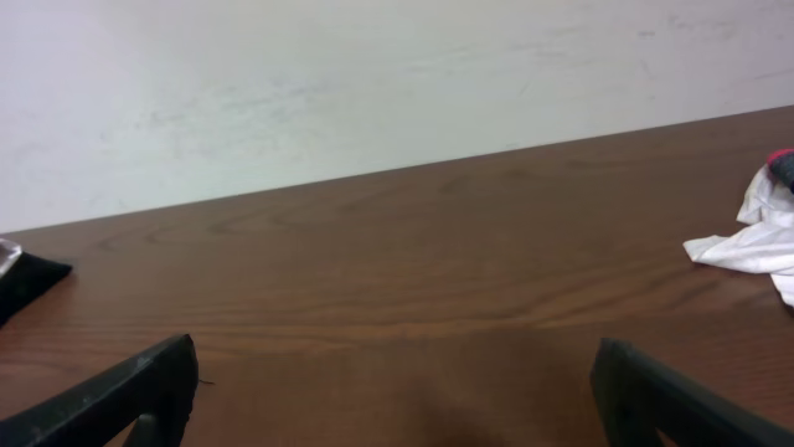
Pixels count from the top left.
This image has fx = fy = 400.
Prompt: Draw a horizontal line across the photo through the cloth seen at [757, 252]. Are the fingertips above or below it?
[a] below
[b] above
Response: [a] below

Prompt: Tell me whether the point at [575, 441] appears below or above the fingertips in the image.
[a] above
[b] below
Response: [b] below

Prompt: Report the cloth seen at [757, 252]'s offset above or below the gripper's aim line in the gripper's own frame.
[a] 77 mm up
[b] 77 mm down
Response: [b] 77 mm down

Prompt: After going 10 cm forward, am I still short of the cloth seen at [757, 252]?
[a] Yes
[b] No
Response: [a] Yes

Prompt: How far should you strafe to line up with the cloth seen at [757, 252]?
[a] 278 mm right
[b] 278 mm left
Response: [a] 278 mm right

